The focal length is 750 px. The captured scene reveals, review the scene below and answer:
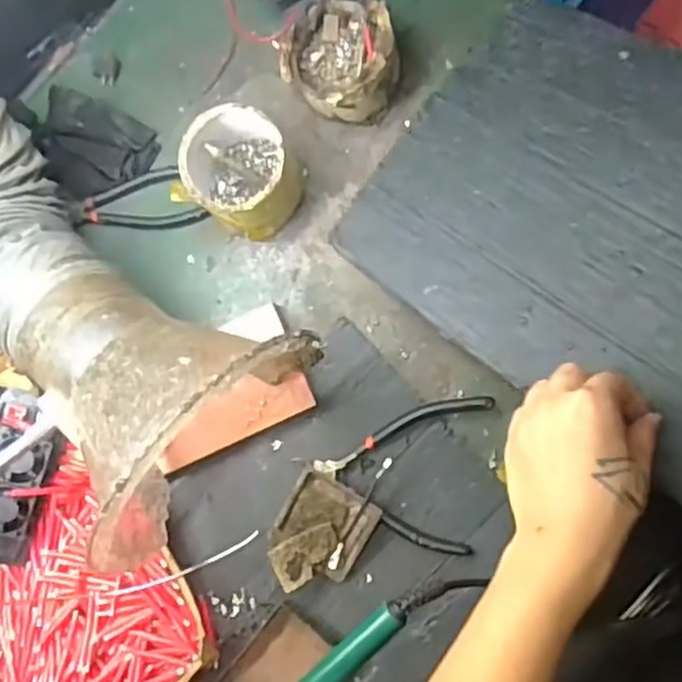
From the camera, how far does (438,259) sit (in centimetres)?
58.2

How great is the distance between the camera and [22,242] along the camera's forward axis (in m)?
0.54

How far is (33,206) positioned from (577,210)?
0.40m

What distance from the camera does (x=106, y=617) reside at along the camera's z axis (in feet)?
1.95

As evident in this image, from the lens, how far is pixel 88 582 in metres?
0.60

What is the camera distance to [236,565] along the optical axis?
609mm

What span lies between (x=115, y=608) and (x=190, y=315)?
0.25m

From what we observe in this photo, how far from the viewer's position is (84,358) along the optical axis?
50.9cm

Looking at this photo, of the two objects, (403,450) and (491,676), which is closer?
(491,676)

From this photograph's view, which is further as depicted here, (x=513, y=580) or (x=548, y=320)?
(x=548, y=320)

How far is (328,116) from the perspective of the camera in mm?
621

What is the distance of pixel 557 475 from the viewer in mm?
411

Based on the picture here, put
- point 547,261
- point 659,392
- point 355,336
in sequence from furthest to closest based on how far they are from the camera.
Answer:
1. point 355,336
2. point 547,261
3. point 659,392

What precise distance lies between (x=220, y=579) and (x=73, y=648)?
12.5 cm

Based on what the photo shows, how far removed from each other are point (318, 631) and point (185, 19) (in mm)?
520

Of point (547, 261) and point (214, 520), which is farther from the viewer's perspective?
point (214, 520)

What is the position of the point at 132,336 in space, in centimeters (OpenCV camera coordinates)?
(-13.9, -0.3, 50.3)

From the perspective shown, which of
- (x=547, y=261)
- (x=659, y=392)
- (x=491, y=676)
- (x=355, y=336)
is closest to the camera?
(x=491, y=676)

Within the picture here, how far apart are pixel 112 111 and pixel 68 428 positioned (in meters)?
0.28

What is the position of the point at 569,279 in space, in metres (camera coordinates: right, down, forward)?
(0.164, -0.044, 0.531)

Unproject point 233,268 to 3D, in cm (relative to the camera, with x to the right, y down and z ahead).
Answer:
(-9.0, -6.0, 63.3)

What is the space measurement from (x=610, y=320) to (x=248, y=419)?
28.4 cm

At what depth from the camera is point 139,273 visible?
0.66m
